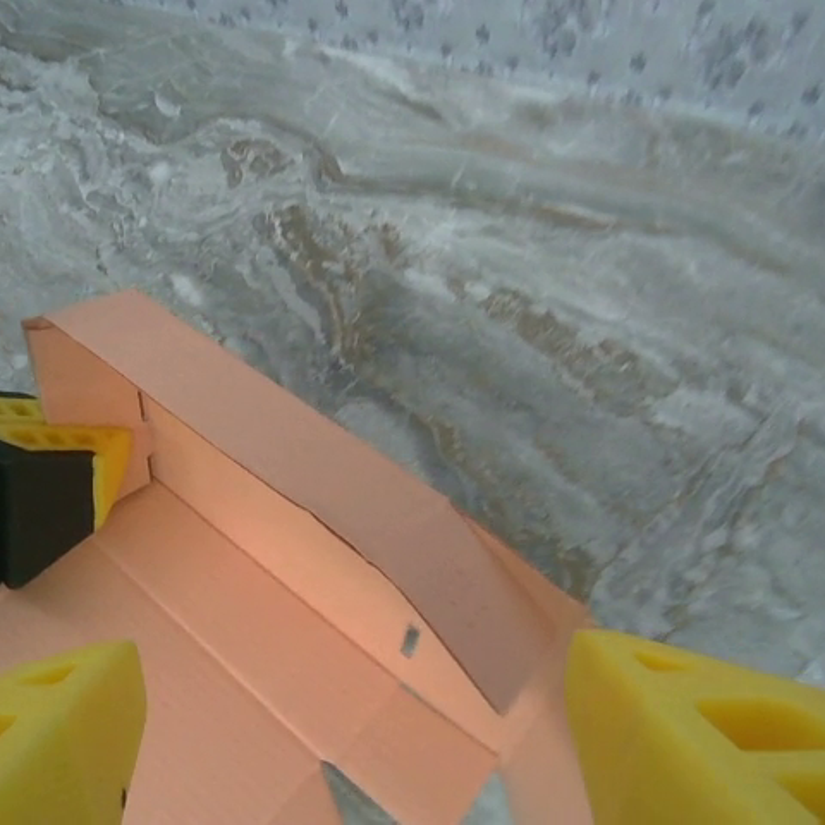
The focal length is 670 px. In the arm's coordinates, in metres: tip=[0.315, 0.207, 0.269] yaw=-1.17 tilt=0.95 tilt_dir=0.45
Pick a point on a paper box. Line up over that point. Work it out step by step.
Paper box: pixel (322, 617)
Going straight down, the gripper lands at: (388, 738)
Offset right in the picture: about -0.025 m
Offset up in the picture: about 0.044 m
Picture right, in the arm's axes = (cos(yaw), sin(yaw)) = (cos(-1.17), sin(-1.17)) = (0.390, -0.921)
Picture up, in the arm's axes = (-sin(yaw), cos(yaw)) = (0.921, 0.390)
Move = offset right * picture right + offset up * picture up = -0.025 * (0.390, -0.921) + 0.044 * (0.921, 0.390) = (0.031, 0.040) m
Target = tip + move = (0.315, 0.207) + (0.031, 0.040) = (0.346, 0.247) m
Distance to move = sqrt(0.031^2 + 0.040^2) = 0.051 m
Lined up to begin with (within 0.02 m)? 0.051 >= 0.02, so no
